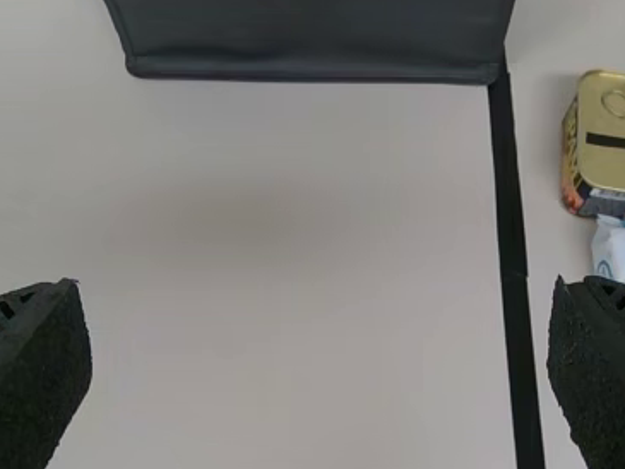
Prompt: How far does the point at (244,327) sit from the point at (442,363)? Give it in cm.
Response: 13.5 cm.

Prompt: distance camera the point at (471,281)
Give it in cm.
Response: 46.5 cm.

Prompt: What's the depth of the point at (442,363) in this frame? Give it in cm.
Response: 43.9 cm.

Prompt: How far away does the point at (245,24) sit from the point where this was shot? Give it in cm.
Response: 51.1 cm.

